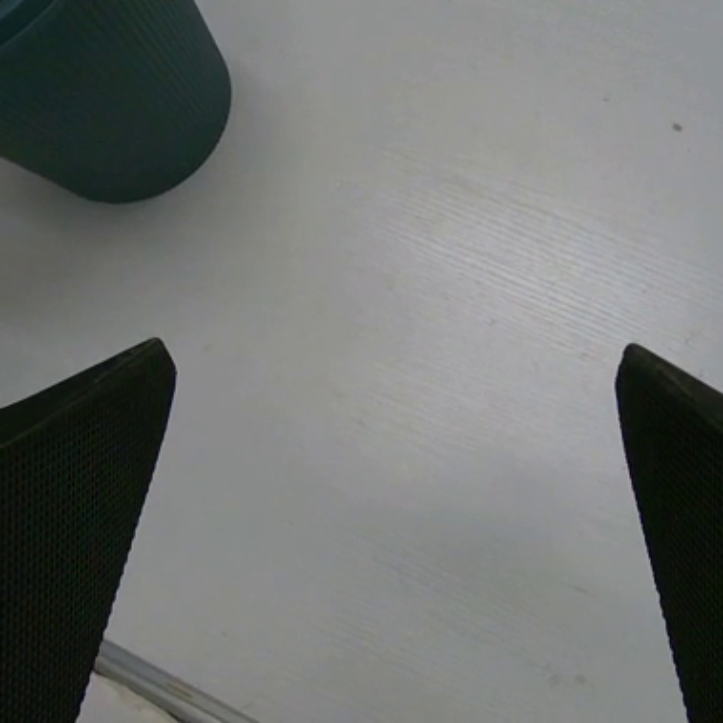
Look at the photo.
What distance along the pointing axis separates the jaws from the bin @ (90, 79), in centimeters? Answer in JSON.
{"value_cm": 26.4}
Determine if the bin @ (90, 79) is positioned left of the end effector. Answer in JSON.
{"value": true}
